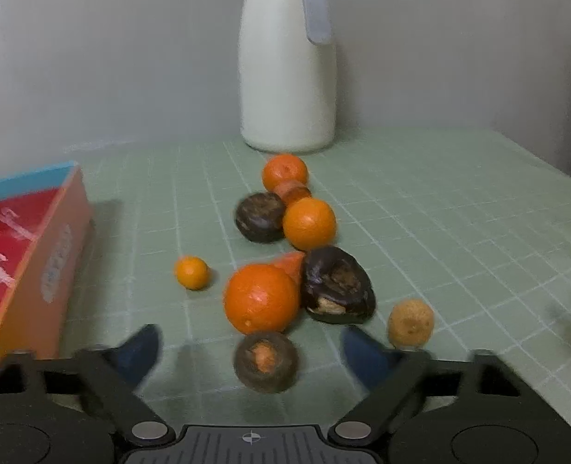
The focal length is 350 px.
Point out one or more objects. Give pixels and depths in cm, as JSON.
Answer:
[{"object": "biggest", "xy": [261, 297], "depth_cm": 16.2}, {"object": "dark fruit", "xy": [265, 361], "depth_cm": 13.9}, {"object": "table", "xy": [460, 214], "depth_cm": 30.3}]

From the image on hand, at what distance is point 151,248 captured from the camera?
24.7 cm

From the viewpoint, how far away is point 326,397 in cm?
14.8

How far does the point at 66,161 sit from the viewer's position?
44.3 centimetres

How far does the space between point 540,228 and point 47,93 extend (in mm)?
644

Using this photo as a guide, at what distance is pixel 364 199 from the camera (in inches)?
12.70

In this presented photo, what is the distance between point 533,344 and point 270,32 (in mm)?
380

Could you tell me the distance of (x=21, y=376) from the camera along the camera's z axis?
0.225 feet

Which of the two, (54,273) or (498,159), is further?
(498,159)

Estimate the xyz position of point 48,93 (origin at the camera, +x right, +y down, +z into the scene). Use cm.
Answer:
(-33.6, -20.8, 38.5)

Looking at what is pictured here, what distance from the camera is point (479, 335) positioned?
0.177 meters

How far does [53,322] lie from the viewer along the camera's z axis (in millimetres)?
163

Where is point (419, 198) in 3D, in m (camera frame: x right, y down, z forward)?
(0.135, -0.034, 0.328)

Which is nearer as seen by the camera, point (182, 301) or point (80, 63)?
point (182, 301)

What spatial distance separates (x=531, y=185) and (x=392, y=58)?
0.979 ft

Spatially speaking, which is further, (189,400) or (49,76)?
(49,76)

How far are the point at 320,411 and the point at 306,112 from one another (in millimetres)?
338

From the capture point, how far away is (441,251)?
0.828 ft
